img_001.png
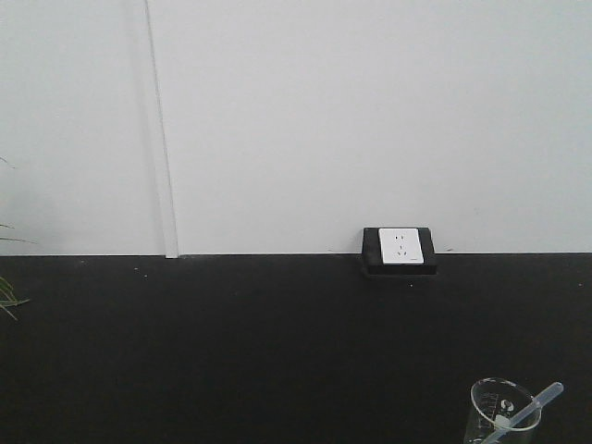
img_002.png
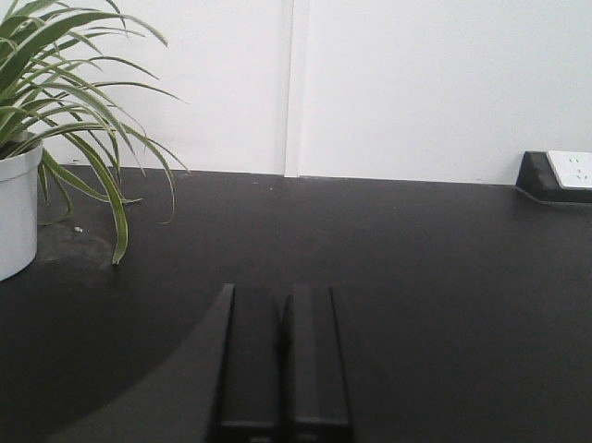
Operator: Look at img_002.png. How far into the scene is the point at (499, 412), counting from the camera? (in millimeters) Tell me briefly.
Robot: Depth: 335 millimetres.
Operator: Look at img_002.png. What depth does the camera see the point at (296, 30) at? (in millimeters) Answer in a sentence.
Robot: It's 768 millimetres away.
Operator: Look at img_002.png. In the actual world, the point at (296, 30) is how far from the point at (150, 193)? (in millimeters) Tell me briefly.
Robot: Estimated: 363 millimetres.
